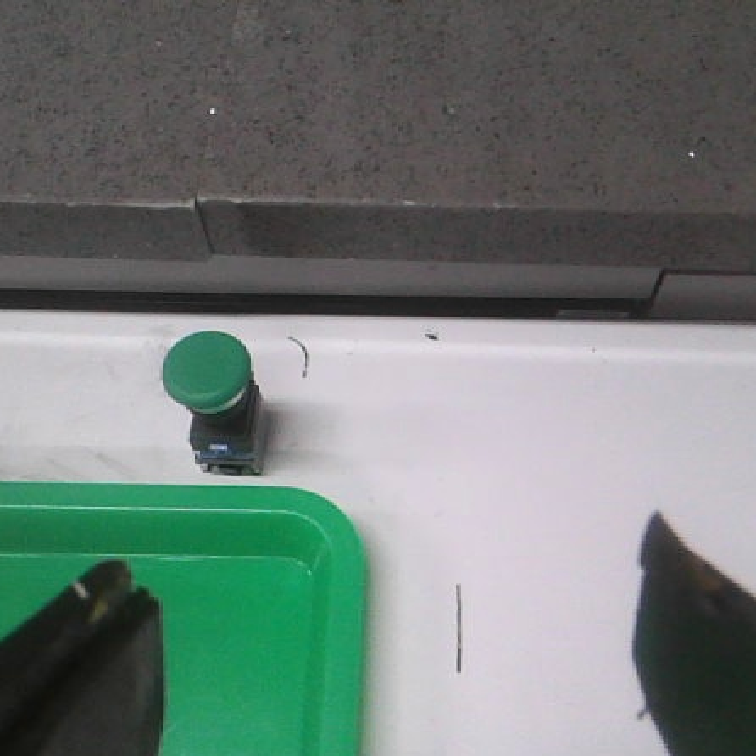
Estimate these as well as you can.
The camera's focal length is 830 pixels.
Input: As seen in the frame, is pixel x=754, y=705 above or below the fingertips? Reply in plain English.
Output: In the frame, pixel x=754, y=705 is below the fingertips.
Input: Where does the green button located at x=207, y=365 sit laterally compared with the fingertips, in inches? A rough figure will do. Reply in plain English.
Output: I need to move sideways to line up with the green button located at x=207, y=365, and the move is 3 inches to the left.
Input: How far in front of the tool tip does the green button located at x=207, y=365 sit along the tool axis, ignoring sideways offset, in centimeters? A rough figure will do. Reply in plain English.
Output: Only counting the approach direction, the green button located at x=207, y=365 is forward of the fingertip plane by 23 centimeters.
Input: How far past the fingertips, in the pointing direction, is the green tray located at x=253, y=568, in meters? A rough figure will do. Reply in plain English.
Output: The remaining forward travel before the fingers are even with the green tray located at x=253, y=568 is 0.23 meters.
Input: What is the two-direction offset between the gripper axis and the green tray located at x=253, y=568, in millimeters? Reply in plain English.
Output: The alignment correction needed for the green tray located at x=253, y=568 in the gripper's own frame is 60 millimeters to the left and 140 millimeters down.
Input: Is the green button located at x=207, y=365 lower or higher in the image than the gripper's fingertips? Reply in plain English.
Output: In the image, the green button located at x=207, y=365 appears higher than the gripper's fingertips.
